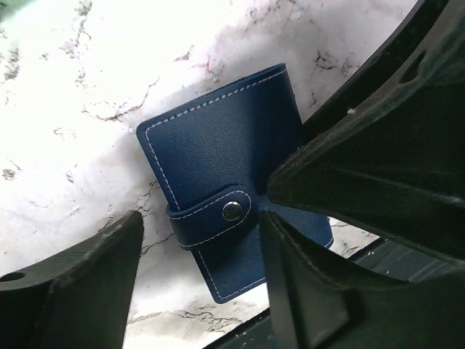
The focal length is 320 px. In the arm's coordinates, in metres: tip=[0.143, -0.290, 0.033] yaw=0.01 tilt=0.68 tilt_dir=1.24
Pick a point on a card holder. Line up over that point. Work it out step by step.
Card holder: at (216, 143)
Where the gripper would land: (202, 218)
Error right in the picture ≈ 0.006 m
Error up in the picture ≈ 0.035 m
Picture right, in the arm's axes = (cos(yaw), sin(yaw)) = (cos(0.01), sin(0.01)) = (1.000, 0.010)
Picture up, in the arm's axes = (-sin(yaw), cos(yaw)) = (-0.010, 1.000)
Move = error right × picture right + error up × picture up = 0.006 × (1.000, 0.010) + 0.035 × (-0.010, 1.000) = (0.006, 0.035) m
New position = tip + move = (0.143, -0.290) + (0.006, 0.035) = (0.149, -0.255) m
Distance to move = √(0.006² + 0.035²) = 0.036 m
Lined up to begin with (within 0.02 m)? 0.036 ≥ 0.02, so no
